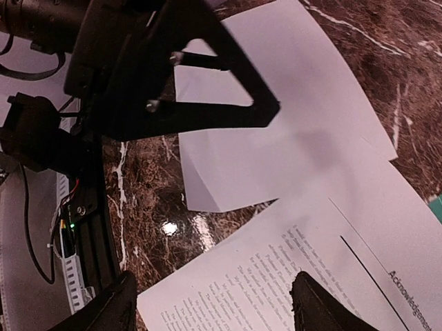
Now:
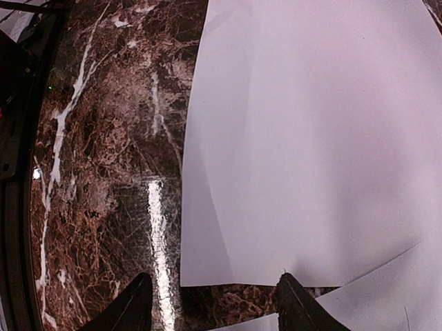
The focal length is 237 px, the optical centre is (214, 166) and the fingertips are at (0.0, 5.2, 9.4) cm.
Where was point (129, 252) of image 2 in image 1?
[169, 218]
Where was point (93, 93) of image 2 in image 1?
[133, 151]
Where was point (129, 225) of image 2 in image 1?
[167, 205]
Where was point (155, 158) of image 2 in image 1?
[172, 170]
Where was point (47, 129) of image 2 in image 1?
[111, 178]
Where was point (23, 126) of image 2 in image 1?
[96, 180]
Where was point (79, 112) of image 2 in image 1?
[128, 163]
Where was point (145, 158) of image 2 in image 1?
[167, 171]
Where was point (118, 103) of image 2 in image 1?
[147, 151]
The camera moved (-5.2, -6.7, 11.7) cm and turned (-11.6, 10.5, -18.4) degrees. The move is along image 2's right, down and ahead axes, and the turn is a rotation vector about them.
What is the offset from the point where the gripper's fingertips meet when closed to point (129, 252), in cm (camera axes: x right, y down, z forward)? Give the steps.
Match in image 1: (169, 218)
Lens distortion: large, but it has little effect on this depth
With the camera's turn undone = (169, 218) rotated by (11.6, -10.5, 18.4) degrees = (116, 147)
Parallax in y = 147 - 252 = -105 px
Pixels from centre = 147 - 166 = -19 px
Depth = (focal length * move down - pixels from centre * move ahead) / parallax = (237 * (-6.7) - (-19) * 11.7) / (-105) = (-1587.9 - (-222.3)) / (-105) = -1365.6 / (-105) = 13.0 cm
Right of the camera ≈ -5.1 cm
Down from the camera ≈ 5.2 cm
Offset = (right, down, depth) - fingertips = (-5.1, 5.2, 13.0) - (0.0, 5.2, 9.4) = (-5.1, 0.0, 3.6) cm
Is that point where the fingertips would close? no
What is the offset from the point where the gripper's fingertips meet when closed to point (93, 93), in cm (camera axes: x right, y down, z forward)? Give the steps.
Match in image 1: (133, 151)
Lens distortion: too large to triangulate
Depth ≈ 15.4 cm
Right of the camera ≈ -9.0 cm
Down from the camera ≈ -5.4 cm
Offset = (right, down, depth) - fingertips = (-9.0, -5.4, 15.4) - (0.0, 5.2, 9.4) = (-9.0, -10.6, 6.0) cm
Is that point where the fingertips would close? no
